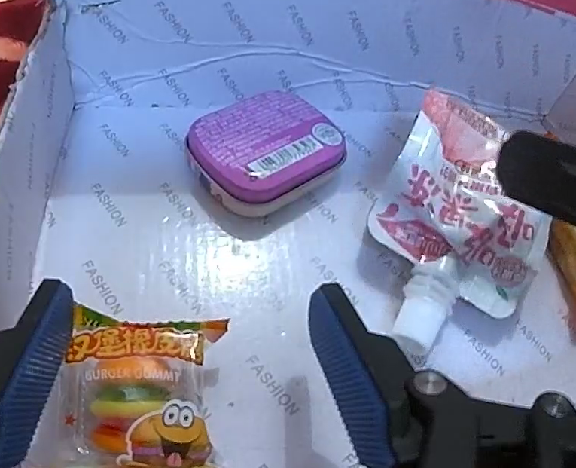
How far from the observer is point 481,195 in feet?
0.520

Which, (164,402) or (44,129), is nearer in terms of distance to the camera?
(164,402)

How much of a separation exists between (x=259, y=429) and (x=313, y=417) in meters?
0.016

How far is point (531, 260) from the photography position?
15.2cm

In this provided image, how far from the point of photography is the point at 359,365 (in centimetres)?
9.1

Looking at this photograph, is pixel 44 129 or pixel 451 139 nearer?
pixel 44 129

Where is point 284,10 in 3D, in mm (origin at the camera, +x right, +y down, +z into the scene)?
(1, -91, 174)

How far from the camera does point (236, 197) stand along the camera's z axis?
0.162 meters

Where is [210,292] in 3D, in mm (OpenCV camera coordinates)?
(-25, 19, 148)

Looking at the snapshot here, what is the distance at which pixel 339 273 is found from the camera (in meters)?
0.163

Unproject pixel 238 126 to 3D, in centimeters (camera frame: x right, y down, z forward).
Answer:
(-1.9, -4.2, 17.6)

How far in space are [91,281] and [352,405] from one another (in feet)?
0.306

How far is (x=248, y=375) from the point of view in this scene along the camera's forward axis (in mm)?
133

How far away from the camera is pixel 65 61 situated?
166 mm

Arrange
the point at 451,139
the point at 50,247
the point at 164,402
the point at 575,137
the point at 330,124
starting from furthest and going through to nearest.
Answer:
the point at 575,137, the point at 330,124, the point at 451,139, the point at 50,247, the point at 164,402

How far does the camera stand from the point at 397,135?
22.3cm

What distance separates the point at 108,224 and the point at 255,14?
102 millimetres

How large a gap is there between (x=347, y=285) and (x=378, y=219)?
0.082 feet

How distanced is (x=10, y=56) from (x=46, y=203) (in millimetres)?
103

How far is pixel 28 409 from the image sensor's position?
7.8 centimetres

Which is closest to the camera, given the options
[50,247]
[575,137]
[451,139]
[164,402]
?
[164,402]

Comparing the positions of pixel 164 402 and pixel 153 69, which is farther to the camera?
pixel 153 69

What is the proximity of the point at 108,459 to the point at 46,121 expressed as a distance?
12.0 centimetres
